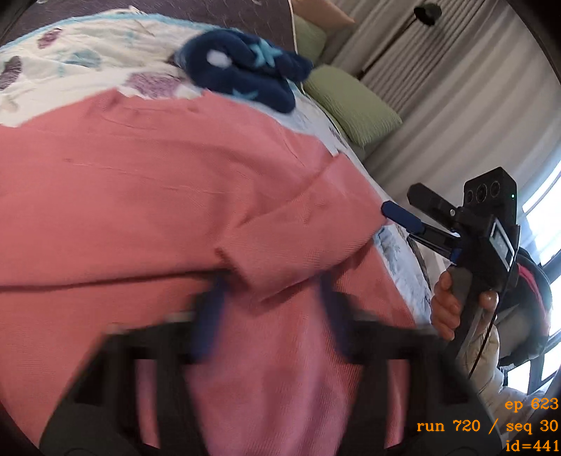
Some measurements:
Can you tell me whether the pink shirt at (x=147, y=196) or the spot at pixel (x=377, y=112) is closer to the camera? The pink shirt at (x=147, y=196).
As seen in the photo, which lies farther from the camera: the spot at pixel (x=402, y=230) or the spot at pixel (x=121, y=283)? The spot at pixel (x=402, y=230).
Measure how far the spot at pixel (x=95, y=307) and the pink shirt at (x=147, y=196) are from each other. 76 mm.
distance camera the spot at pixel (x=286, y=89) 321 mm.
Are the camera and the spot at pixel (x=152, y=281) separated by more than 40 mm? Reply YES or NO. YES.
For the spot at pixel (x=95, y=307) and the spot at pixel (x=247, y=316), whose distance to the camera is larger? The spot at pixel (x=247, y=316).
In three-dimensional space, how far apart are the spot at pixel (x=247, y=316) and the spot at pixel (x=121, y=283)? 71 mm.
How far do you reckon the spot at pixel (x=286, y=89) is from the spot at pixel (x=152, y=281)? 353 mm.
